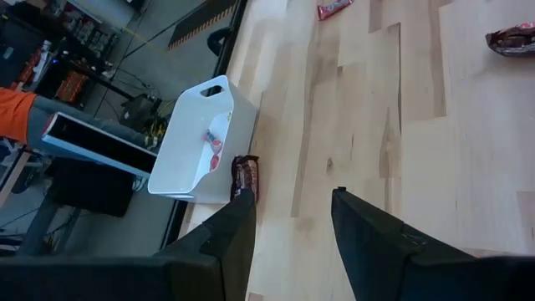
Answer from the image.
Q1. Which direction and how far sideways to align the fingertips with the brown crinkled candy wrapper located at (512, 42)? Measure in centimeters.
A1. Should be 20.8 centimeters right.

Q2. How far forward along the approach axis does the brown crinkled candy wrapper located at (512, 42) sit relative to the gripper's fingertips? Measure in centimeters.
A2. Approx. 16.7 centimeters.

